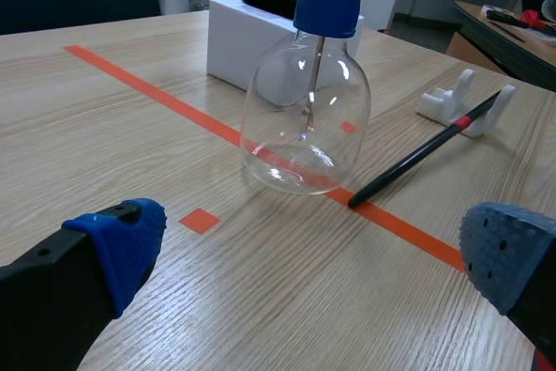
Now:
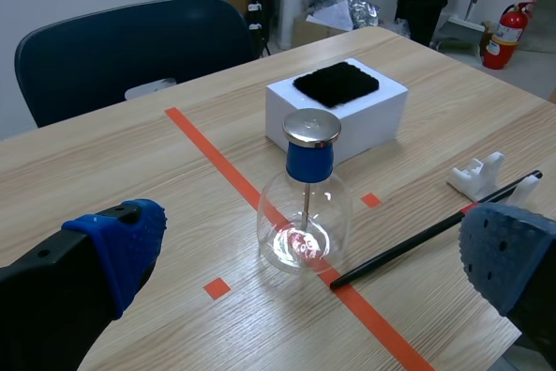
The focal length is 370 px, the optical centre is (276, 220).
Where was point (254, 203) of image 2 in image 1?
[218, 131]
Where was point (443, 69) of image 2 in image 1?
[365, 34]
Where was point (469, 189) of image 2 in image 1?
[442, 113]
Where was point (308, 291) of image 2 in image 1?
[324, 213]
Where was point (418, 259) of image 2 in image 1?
[426, 175]
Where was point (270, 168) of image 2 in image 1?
[225, 100]
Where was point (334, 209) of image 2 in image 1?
[358, 86]
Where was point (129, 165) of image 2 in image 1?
[20, 96]
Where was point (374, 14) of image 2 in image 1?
hidden
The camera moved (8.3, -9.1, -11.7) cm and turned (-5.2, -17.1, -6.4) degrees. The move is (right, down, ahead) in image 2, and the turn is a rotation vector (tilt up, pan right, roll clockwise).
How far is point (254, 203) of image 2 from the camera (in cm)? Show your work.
Same point in image 1: (218, 131)
Lens distortion: small
Corrected for the turn = (218, 131) rotated by (5.2, 17.1, 6.4) degrees = (342, 94)
Disparity in y = 94 − 203 = -109 px
Pixels from centre = 94 − 220 = -126 px
Depth = (focal length × move down − pixels from centre × move ahead) / disparity = (370 × (-9.1) − (-126) × (-11.7)) / (-109) = (-3367 − 1474.2) / (-109) = -4841.2 / (-109) = 44.4 cm
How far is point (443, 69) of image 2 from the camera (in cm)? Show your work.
Same point in image 1: (365, 34)
Lens distortion: small
Corrected for the turn = (365, 34) rotated by (5.2, 17.1, 6.4) degrees = (532, -21)
Disparity in y = -21 − 69 = -90 px
Pixels from centre = -21 − 220 = -241 px
Depth = (focal length × move down − pixels from centre × move ahead) / disparity = (370 × (-9.1) − (-241) × (-11.7)) / (-90) = (-3367 − 2819.7) / (-90) = -6186.7 / (-90) = 68.7 cm
